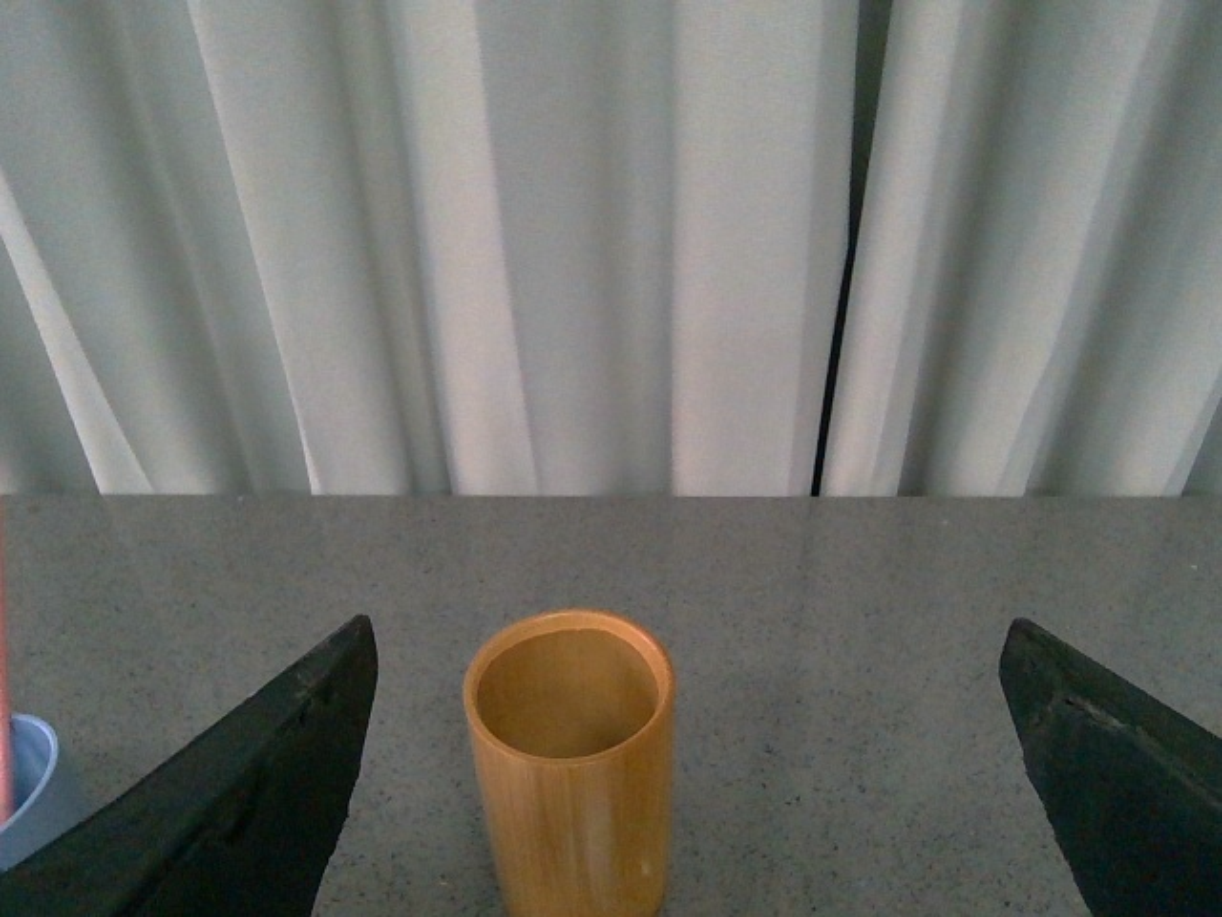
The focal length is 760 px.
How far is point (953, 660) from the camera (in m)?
0.485
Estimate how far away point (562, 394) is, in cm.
62.5
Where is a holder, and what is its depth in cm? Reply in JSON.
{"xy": [569, 763], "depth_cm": 26.3}
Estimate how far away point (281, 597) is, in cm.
55.9
